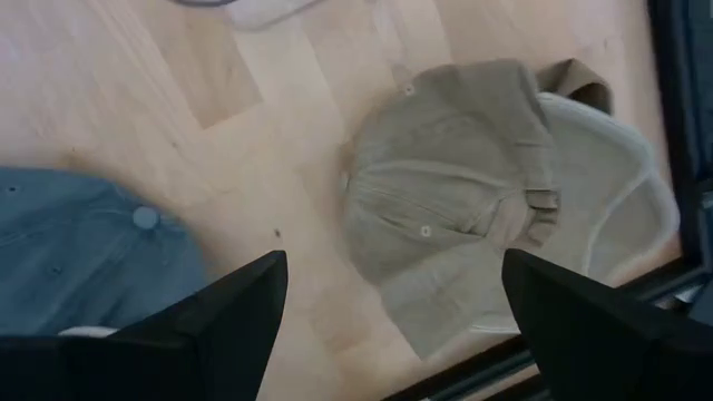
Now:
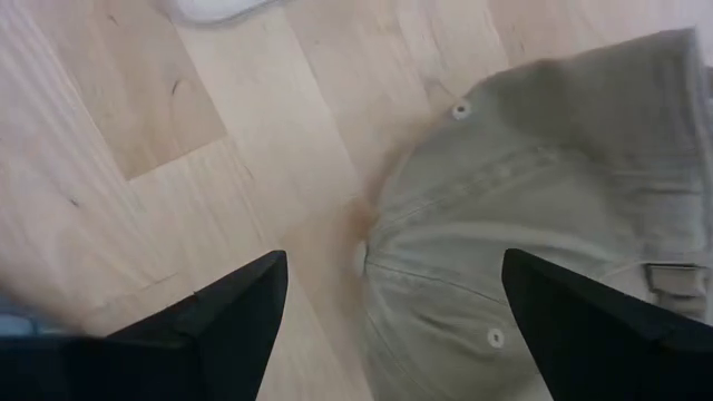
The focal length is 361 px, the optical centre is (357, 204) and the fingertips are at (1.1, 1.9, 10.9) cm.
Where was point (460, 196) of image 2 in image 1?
[408, 143]
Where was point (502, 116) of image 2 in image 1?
[435, 94]
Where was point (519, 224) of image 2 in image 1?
[446, 161]
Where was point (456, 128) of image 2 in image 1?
[406, 101]
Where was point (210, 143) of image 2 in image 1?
[253, 106]
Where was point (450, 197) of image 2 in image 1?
[402, 144]
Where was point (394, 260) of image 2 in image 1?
[366, 182]
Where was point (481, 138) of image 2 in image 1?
[423, 105]
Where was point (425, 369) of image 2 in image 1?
[382, 248]
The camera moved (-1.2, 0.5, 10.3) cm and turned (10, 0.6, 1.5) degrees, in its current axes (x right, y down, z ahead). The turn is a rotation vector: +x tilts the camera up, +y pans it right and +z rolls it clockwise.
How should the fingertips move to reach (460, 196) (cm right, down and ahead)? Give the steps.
Match in image 1: (408, 143)
Lens distortion: small
Corrected for the turn = (408, 143) rotated by (-10, -0.6, -1.5) degrees = (403, 205)
Parallax in x = 403 - 460 = -57 px
Pixels from centre = 403 - 357 = 46 px
Depth = (focal length · move right - pixels from centre · move ahead) / parallax = (361 · (-1.2) - 46 · 10.3) / (-57) = (-433.2 - 473.8) / (-57) = -907 / (-57) = 15.9 cm
Right of the camera = (x - centre x) · depth / focal length = (460 - 357) · 15.9 / 361 = 4.5 cm
Down from the camera = (y - centre y) · depth / focal length = (196 - 204) · 15.9 / 361 = -0.4 cm
From the fingertips = (right, down, depth) - fingertips = (4.5, -0.4, 15.9) - (1.1, 1.9, 10.9) = (3.4, -2.3, 5.0) cm
Would closing now pinch that exact spot? no
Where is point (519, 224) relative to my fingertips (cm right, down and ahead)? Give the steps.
Match in image 1: (446, 161)
Lens distortion: small
Corrected for the turn = (446, 161) rotated by (-10, -0.6, -1.5) degrees = (441, 222)
Parallax in x = 441 - 519 = -78 px
Pixels from centre = 441 - 357 = 84 px
Depth = (focal length · move right - pixels from centre · move ahead) / parallax = (361 · (-1.2) - 84 · 10.3) / (-78) = (-433.2 - 865.2) / (-78) = -1298.4 / (-78) = 16.6 cm
Right of the camera = (x - centre x) · depth / focal length = (519 - 357) · 16.6 / 361 = 7.4 cm
Down from the camera = (y - centre y) · depth / focal length = (224 - 204) · 16.6 / 361 = 0.9 cm
From the fingertips = (right, down, depth) - fingertips = (7.4, 0.9, 16.6) - (1.1, 1.9, 10.9) = (6.3, -1.0, 5.7) cm
Would closing now pinch that exact spot? no
